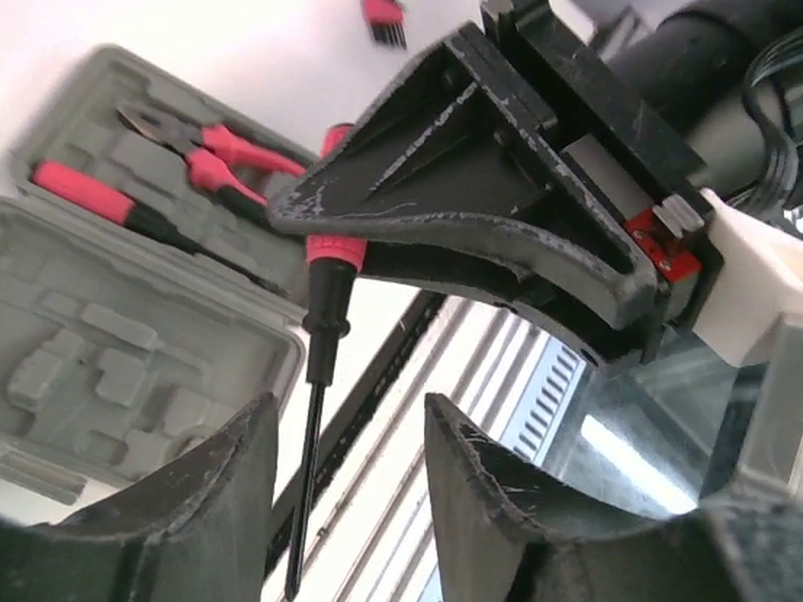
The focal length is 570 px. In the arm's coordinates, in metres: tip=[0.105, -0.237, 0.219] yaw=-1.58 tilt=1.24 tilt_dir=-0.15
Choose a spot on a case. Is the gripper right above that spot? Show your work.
Case: at (95, 347)
Spot straight below the gripper: (221, 478)
Gap right in the picture ≈ -0.078 m
Gap up in the picture ≈ 0.067 m
Picture right, in the arm's axes = (cos(yaw), sin(yaw)) = (cos(-1.58), sin(-1.58)) = (-0.009, -1.000)
Picture up, in the arm's axes = (-sin(yaw), cos(yaw)) = (1.000, -0.009)
Move = gap right × picture right + gap up × picture up = -0.078 × (-0.009, -1.000) + 0.067 × (1.000, -0.009) = (0.068, 0.077) m
Goal = tip + move = (0.105, -0.237) + (0.068, 0.077) = (0.173, -0.160) m
Distance to move = √(0.068² + 0.077²) = 0.103 m
Lined up (within 0.02 m)? 0.103 ≥ 0.02, so no
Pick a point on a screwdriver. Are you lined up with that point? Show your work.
Screwdriver: at (336, 257)
Spot straight below the gripper: (221, 478)
Gap right in the picture ≈ 0.003 m
Gap up in the picture ≈ 0.055 m
Picture right, in the arm's axes = (cos(yaw), sin(yaw)) = (cos(-1.58), sin(-1.58)) = (-0.009, -1.000)
Picture up, in the arm's axes = (-sin(yaw), cos(yaw)) = (1.000, -0.009)
Move = gap right × picture right + gap up × picture up = 0.003 × (-0.009, -1.000) + 0.055 × (1.000, -0.009) = (0.055, -0.003) m
Goal = tip + move = (0.105, -0.237) + (0.055, -0.003) = (0.160, -0.240) m
Distance to move = √(0.055² + (-0.003)²) = 0.055 m
Lined up (within 0.02 m)? 0.055 ≥ 0.02, so no
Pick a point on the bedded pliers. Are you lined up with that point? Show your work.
Bedded pliers: at (211, 148)
Spot straight below the gripper: (221, 478)
Gap right in the picture ≈ -0.026 m
Gap up in the picture ≈ 0.207 m
Picture right, in the arm's axes = (cos(yaw), sin(yaw)) = (cos(-1.58), sin(-1.58)) = (-0.009, -1.000)
Picture up, in the arm's axes = (-sin(yaw), cos(yaw)) = (1.000, -0.009)
Move = gap right × picture right + gap up × picture up = -0.026 × (-0.009, -1.000) + 0.207 × (1.000, -0.009) = (0.207, 0.024) m
Goal = tip + move = (0.105, -0.237) + (0.207, 0.024) = (0.312, -0.213) m
Distance to move = √(0.207² + 0.024²) = 0.208 m
Lined up (within 0.02 m)? 0.208 ≥ 0.02, so no
